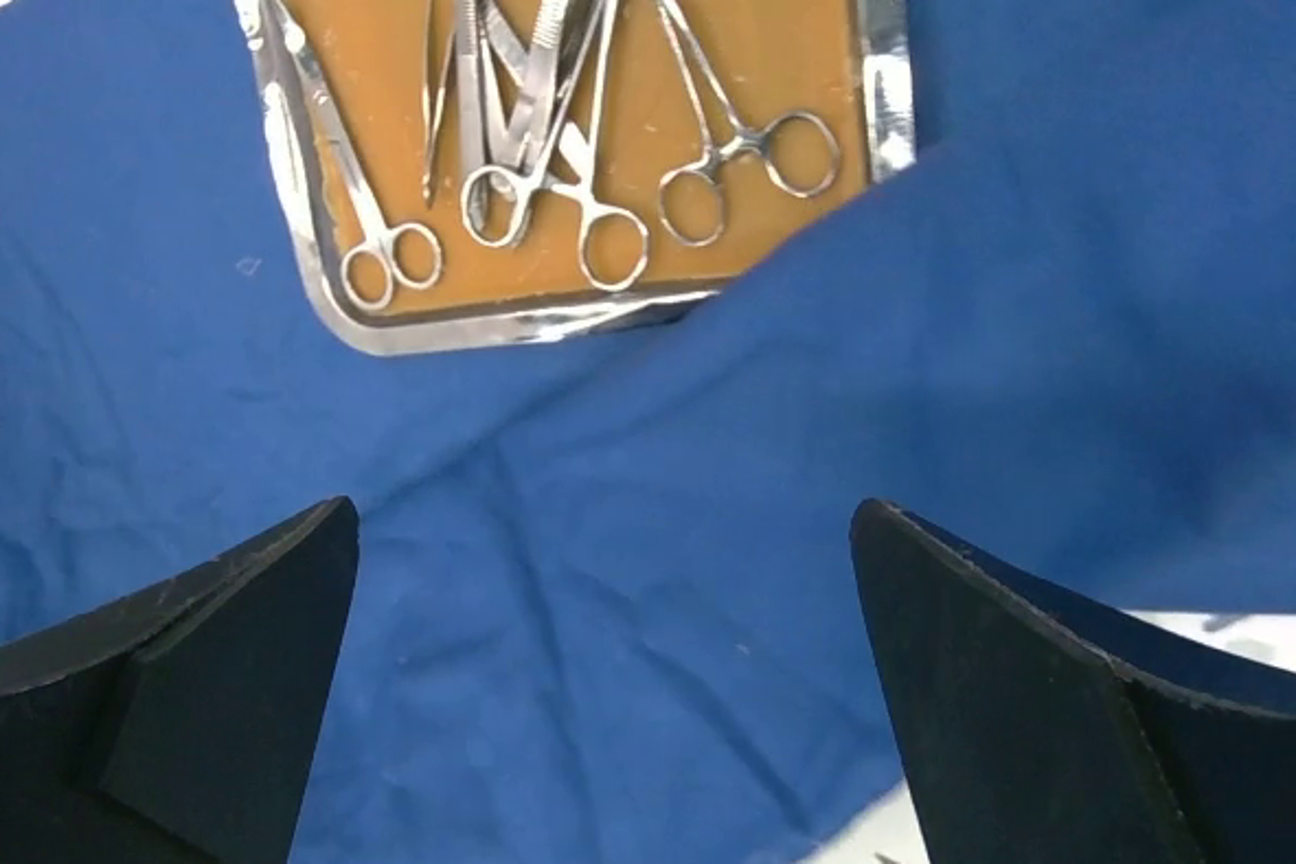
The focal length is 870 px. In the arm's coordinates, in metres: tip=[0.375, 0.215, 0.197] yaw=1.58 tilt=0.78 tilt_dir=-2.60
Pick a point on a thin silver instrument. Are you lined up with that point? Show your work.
Thin silver instrument: at (378, 248)
Where the gripper would land if it went straight down: (830, 369)
Error right in the picture ≈ -0.194 m
Error up in the picture ≈ 0.038 m
Picture right, in the arm's axes = (cos(yaw), sin(yaw)) = (cos(1.58), sin(1.58)) = (-0.009, 1.000)
Picture up, in the arm's axes = (-sin(yaw), cos(yaw)) = (-1.000, -0.009)
Move = error right · picture right + error up · picture up = -0.194 · (-0.009, 1.000) + 0.038 · (-1.000, -0.009) = (-0.036, -0.194) m
New position = tip + move = (0.375, 0.215) + (-0.036, -0.194) = (0.339, 0.021) m
Length of the move = √((-0.036)² + (-0.194)²) = 0.197 m
Lined up (within 0.02 m)? 0.197 ≥ 0.02, so no
